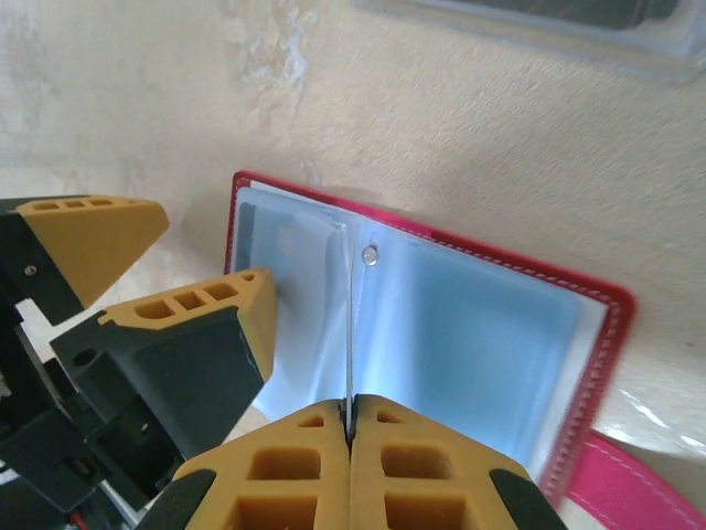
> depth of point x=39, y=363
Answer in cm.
Approximately 14.6 cm.
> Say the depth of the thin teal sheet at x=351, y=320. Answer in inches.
Approximately 6.3 in.
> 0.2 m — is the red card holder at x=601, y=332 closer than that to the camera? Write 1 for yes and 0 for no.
1
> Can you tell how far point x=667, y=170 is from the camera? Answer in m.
Approximately 0.099 m.
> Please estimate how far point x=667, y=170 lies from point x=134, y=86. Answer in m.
Approximately 0.263 m.
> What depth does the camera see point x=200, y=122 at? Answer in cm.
Approximately 21.4 cm.
